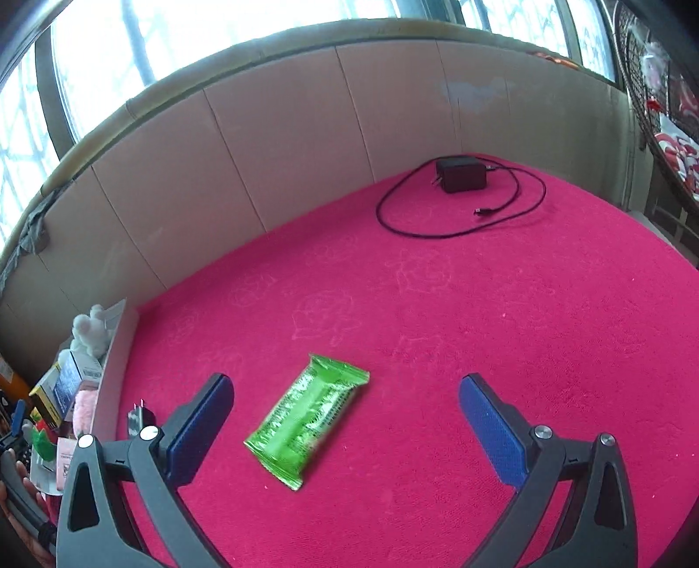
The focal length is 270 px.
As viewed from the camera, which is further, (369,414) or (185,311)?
(185,311)

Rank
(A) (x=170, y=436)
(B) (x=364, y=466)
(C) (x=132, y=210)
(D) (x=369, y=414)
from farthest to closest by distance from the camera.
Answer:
(C) (x=132, y=210) → (D) (x=369, y=414) → (B) (x=364, y=466) → (A) (x=170, y=436)

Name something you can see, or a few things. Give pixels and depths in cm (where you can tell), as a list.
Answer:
- coiled cable (517,190)
- green snack packet (308,415): 16.5 cm
- pink carpet (437,306): 21.5 cm
- white tray (114,375)
- beige padded wall (305,144): 34.8 cm
- small black plug (140,420): 18.0 cm

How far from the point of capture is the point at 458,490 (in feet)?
0.378

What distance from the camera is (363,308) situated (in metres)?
0.237

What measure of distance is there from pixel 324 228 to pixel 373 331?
0.194 meters

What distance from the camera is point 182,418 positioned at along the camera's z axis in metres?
0.070

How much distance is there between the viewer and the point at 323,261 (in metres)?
0.302

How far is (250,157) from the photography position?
328mm

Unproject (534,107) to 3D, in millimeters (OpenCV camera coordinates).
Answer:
(486, -491, 436)

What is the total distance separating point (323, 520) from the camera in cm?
12.1

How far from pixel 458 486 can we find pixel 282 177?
1.348 ft

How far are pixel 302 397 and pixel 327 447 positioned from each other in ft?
0.129

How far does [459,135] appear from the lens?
42.5 cm

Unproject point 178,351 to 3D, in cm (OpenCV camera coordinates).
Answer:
(-19.5, 6.3, 26.4)

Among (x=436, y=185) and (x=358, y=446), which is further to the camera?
(x=436, y=185)

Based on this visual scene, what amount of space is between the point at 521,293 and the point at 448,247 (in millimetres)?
95

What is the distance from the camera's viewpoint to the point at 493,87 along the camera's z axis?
0.378 m
